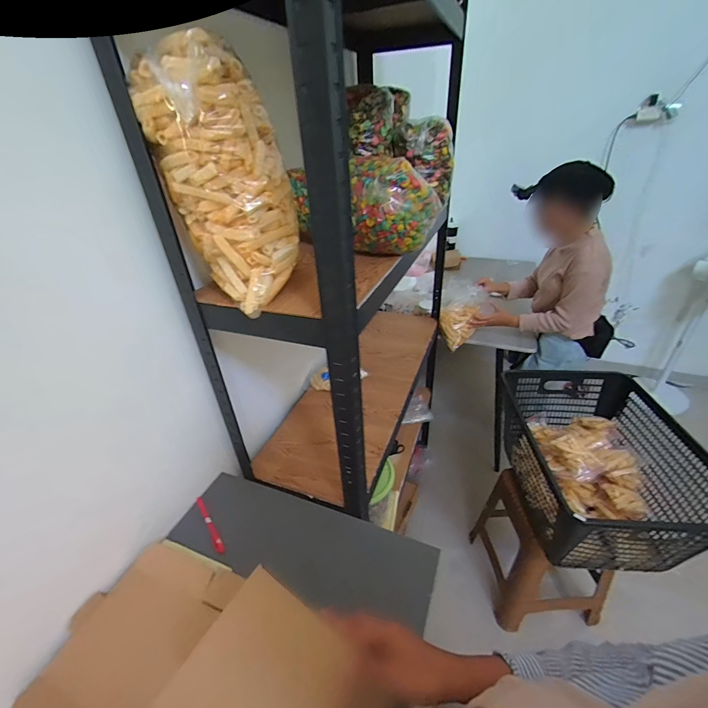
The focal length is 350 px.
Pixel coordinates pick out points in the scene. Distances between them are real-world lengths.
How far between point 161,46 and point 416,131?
61.8 cm

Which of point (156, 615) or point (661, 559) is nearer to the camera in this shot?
point (156, 615)

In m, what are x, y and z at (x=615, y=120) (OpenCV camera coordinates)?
(1.068, -0.952, 1.423)

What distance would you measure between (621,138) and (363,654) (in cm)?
193.0

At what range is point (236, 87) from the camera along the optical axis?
0.430m

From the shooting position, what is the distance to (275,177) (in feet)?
1.626

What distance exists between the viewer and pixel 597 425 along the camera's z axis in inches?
43.96

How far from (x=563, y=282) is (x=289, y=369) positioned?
0.940 meters

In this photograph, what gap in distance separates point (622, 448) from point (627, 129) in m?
1.252

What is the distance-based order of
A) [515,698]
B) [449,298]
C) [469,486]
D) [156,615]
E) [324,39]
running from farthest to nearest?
[469,486], [449,298], [156,615], [324,39], [515,698]

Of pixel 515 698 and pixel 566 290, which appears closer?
pixel 515 698

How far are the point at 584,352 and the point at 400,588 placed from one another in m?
1.152

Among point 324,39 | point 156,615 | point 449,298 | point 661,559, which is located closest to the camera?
point 324,39

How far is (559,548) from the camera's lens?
0.962 m

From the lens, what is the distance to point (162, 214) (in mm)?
499

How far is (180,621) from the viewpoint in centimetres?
52.8

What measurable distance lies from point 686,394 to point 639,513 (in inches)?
66.03

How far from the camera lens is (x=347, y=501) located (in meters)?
0.700

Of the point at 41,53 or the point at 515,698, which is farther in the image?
the point at 41,53

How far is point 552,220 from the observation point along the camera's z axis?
3.737 ft

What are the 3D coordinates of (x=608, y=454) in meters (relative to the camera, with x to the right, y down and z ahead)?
(0.751, 0.298, 1.030)

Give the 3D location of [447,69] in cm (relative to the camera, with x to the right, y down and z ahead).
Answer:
(24.6, -75.1, 92.0)

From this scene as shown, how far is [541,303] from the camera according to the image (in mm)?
1320
